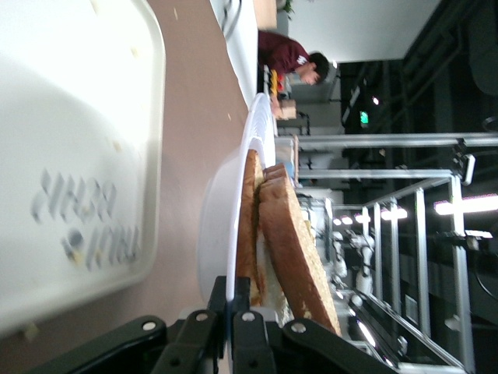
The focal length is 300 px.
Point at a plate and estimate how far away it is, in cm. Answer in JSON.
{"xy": [219, 230], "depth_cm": 16.1}
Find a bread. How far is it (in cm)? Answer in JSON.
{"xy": [296, 262], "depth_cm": 16.0}
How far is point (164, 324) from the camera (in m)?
0.116
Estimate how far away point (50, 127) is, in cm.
19.0
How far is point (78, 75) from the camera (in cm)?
21.5
